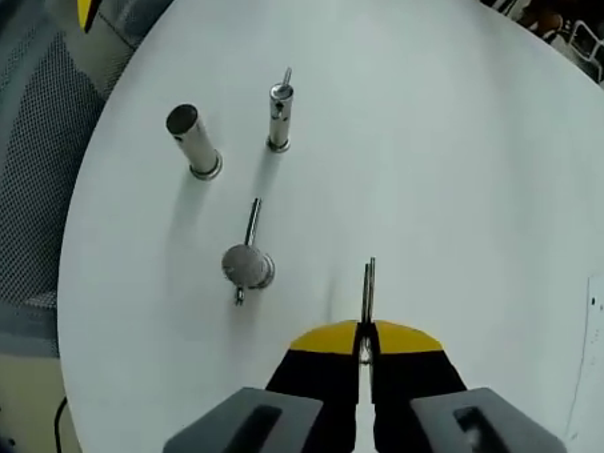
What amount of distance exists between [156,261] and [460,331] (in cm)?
23.9

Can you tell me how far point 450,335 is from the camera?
193 millimetres

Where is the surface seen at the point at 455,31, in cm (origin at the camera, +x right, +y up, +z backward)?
(18.8, 25.2, -25.9)

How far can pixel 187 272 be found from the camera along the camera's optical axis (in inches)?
7.31

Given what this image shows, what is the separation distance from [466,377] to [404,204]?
6.36 inches

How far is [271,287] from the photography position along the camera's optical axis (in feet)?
0.621

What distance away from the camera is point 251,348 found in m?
0.180

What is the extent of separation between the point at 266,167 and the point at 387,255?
11.0cm

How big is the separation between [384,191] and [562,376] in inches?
12.53

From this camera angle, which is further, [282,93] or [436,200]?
[436,200]

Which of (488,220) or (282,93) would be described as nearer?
(282,93)

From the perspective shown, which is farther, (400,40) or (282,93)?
(400,40)

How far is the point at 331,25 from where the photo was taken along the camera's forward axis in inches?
9.33

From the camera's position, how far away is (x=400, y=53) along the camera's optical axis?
0.782 feet

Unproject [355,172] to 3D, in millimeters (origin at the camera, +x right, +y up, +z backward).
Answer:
(40, 41, -209)

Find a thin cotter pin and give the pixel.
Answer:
[370, 292]

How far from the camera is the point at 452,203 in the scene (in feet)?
0.699

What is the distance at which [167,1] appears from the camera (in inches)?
9.14
